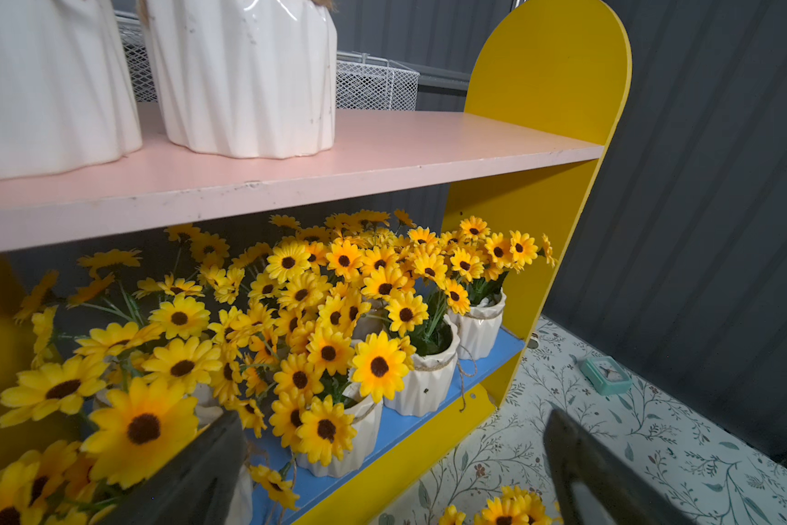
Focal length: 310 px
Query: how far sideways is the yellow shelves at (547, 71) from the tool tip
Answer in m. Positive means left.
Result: -0.181
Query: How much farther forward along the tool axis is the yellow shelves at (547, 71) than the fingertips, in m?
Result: 0.345
